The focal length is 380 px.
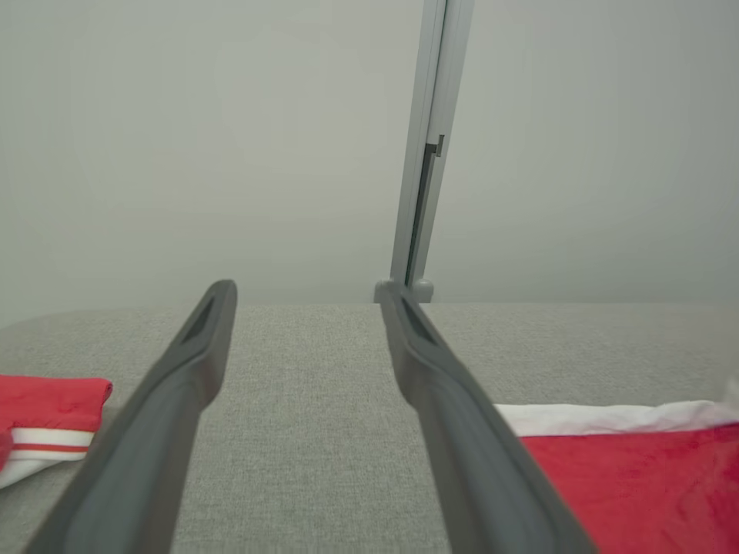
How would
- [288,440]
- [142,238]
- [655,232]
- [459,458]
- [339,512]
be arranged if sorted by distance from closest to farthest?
[459,458] < [339,512] < [288,440] < [142,238] < [655,232]

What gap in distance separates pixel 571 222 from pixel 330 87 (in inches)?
18.90

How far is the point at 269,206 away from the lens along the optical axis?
619 millimetres

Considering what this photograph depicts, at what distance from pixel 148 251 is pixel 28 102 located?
0.287 m

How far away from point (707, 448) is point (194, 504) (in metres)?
0.314

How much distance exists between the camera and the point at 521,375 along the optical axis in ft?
1.046

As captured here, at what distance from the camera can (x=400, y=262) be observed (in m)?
0.711

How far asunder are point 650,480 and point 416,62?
0.544m

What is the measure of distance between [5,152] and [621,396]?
0.847m

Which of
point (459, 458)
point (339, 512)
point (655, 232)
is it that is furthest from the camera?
point (655, 232)

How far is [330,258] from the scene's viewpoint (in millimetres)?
682

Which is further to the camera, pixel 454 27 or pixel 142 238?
pixel 142 238

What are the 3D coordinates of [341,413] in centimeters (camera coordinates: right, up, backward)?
(-2.0, -9.5, -26.4)

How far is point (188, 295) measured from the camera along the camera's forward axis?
675mm

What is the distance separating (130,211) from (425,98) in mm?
515

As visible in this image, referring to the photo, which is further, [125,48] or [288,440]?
[125,48]

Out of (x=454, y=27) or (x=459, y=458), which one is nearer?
(x=459, y=458)

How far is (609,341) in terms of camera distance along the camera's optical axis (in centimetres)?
38.1

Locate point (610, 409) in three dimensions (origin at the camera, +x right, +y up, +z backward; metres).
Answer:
(0.170, -0.094, -0.289)

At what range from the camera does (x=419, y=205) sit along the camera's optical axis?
0.675 m

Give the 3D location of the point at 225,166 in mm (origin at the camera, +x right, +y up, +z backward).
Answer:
(-231, 178, -578)

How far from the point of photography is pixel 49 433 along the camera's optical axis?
19.5cm

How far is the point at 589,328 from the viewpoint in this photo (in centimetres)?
40.2
